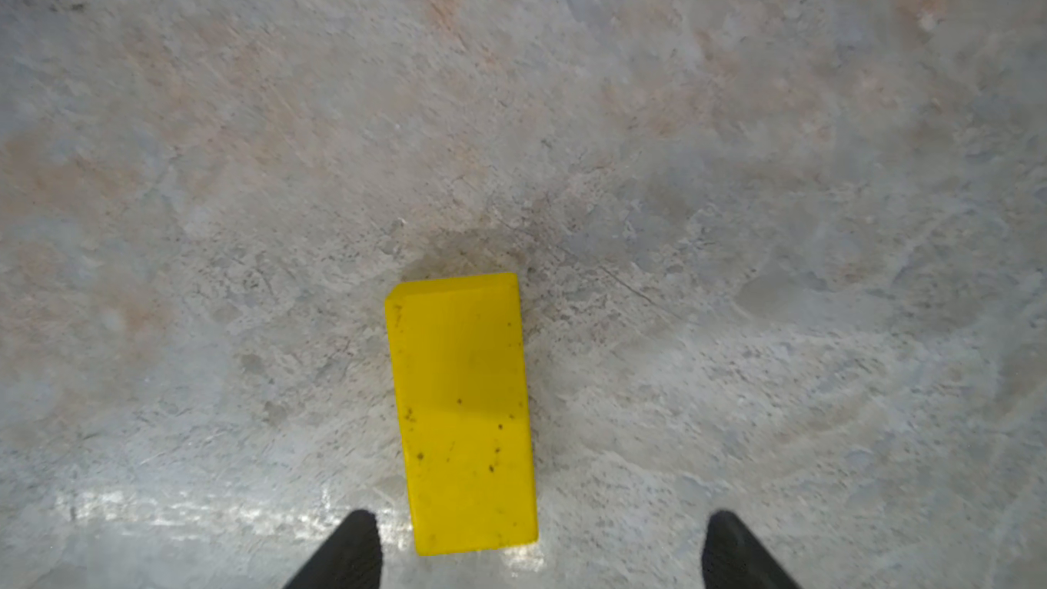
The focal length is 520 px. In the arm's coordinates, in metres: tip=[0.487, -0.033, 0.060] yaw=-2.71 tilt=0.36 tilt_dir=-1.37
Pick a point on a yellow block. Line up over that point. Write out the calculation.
Yellow block: at (465, 415)
Going straight down, the gripper lands at: (539, 454)
Gap right in the picture ≈ -0.017 m
Gap up in the picture ≈ 0.010 m
Picture right, in the arm's axes = (cos(yaw), sin(yaw)) = (cos(-2.71), sin(-2.71)) = (-0.908, -0.418)
Picture up, in the arm's axes = (-sin(yaw), cos(yaw)) = (0.418, -0.908)
Move = gap right × picture right + gap up × picture up = -0.017 × (-0.908, -0.418) + 0.010 × (0.418, -0.908) = (0.020, -0.002) m
Goal = tip + move = (0.487, -0.033) + (0.020, -0.002) = (0.507, -0.035) m
Length of the move = √(0.020² + (-0.002)²) = 0.02010 m
Lined up already (within 0.02 m)? 0.02010 ≥ 0.02, so no
